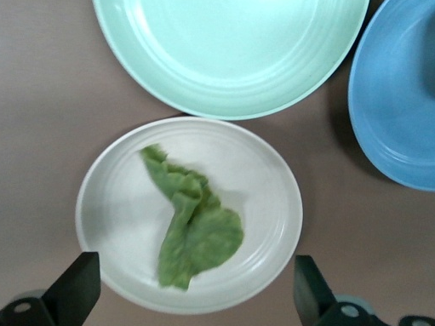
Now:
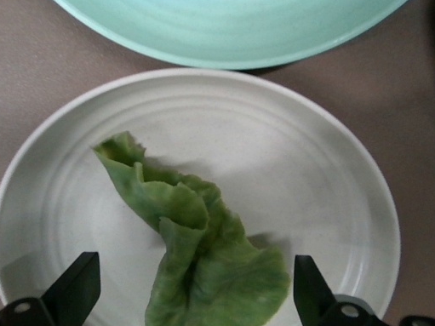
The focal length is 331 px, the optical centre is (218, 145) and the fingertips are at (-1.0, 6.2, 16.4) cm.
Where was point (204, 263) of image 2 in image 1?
[197, 219]
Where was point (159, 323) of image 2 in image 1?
[169, 251]
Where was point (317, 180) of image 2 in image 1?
[263, 177]
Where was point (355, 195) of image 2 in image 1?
[282, 188]
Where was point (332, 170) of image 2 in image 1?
[270, 174]
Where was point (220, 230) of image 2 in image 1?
[207, 201]
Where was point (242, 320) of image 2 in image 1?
[214, 257]
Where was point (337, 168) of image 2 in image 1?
[273, 173]
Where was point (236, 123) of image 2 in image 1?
[220, 144]
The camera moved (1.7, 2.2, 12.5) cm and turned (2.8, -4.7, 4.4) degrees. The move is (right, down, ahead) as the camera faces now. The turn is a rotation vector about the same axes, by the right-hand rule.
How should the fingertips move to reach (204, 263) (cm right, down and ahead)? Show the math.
Match in image 1: (197, 219)
Lens distortion: small
With the camera's turn undone = (197, 219) rotated by (-2.8, 4.7, -4.4) degrees = (230, 236)
Parallax in y = 236 - 263 = -27 px
Pixels from centre = 236 - 145 = 91 px
Depth = (focal length × move down - pixels from centre × move ahead) / parallax = (331 × 2.2 - 91 × 12.5) / (-27) = (728.2 - 1137.5) / (-27) = -409.3 / (-27) = 15.2 cm
Right of the camera = (x - centre x) × depth / focal length = (204 - 218) × 15.2 / 331 = -0.6 cm
Down from the camera = (y - centre y) × depth / focal length = (263 - 145) × 15.2 / 331 = 5.4 cm
From the fingertips = (right, down, depth) - fingertips = (-0.6, 5.4, 15.2) - (-1.0, 6.2, 16.4) = (0.4, -0.8, -1.2) cm
Is that point where the fingertips would close? yes
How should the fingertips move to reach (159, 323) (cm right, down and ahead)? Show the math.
Match in image 1: (169, 251)
Lens distortion: small
With the camera's turn undone = (169, 251) rotated by (-2.8, 4.7, -4.4) degrees = (205, 271)
Parallax in y = 271 - 323 = -52 px
Pixels from centre = 271 - 145 = 126 px
Depth = (focal length × move down - pixels from centre × move ahead) / parallax = (331 × 2.2 - 126 × 12.5) / (-52) = (728.2 - 1575) / (-52) = -846.8 / (-52) = 16.3 cm
Right of the camera = (x - centre x) × depth / focal length = (159 - 218) × 16.3 / 331 = -2.9 cm
Down from the camera = (y - centre y) × depth / focal length = (323 - 145) × 16.3 / 331 = 8.8 cm
From the fingertips = (right, down, depth) - fingertips = (-2.9, 8.8, 16.3) - (-1.0, 6.2, 16.4) = (-1.9, 2.6, -0.1) cm
Is that point where the fingertips would close? no
